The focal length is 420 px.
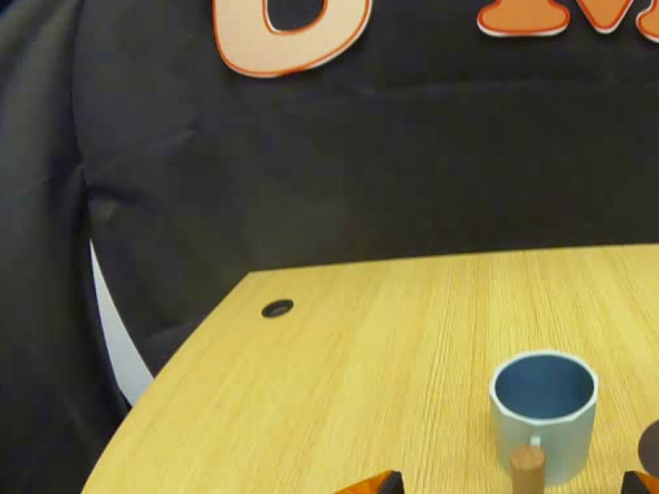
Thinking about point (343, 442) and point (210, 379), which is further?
point (210, 379)

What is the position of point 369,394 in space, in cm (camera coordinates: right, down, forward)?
(2.9, 15.3, 35.7)

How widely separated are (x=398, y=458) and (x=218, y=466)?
174 millimetres

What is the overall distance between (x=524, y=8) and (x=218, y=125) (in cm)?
44.5

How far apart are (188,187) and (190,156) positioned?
57 millimetres

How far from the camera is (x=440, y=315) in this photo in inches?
17.32

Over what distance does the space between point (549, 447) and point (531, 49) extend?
0.47 m

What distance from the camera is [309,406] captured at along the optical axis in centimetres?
36.5

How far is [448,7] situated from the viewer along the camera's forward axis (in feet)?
1.33

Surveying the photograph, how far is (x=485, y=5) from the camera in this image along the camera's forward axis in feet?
1.27

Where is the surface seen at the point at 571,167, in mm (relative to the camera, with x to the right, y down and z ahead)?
(289, -122, 439)

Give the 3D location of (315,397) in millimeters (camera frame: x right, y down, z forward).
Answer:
(-22, 159, 375)

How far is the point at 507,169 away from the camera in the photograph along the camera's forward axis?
47.2cm

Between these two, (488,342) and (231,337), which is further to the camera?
(231,337)

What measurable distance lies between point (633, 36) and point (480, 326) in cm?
43.5

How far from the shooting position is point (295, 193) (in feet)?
1.96

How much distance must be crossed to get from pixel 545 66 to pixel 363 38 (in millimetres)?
225

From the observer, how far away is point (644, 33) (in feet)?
1.04

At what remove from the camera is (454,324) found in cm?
41.6

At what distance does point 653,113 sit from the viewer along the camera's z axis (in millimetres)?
363

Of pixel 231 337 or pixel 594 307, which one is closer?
pixel 594 307
